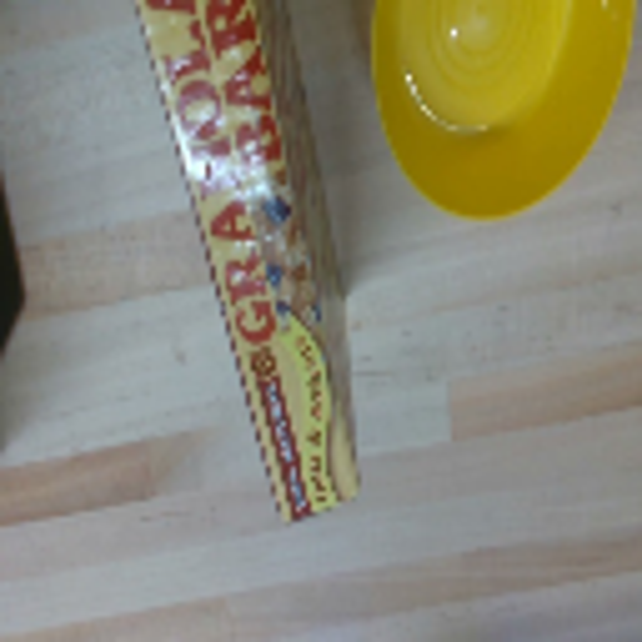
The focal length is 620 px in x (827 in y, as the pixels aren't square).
The depth of the yellow bowl at pixel 504,97 is 0.315 metres.
The segment joining the granola box at pixel 263,238 and the yellow bowl at pixel 504,97 has a length of 0.181 metres.
Going straight from point 102,223 to point 353,554 covers 0.222 metres.
The image puts the granola box at pixel 263,238 at a depth of 0.186 metres.
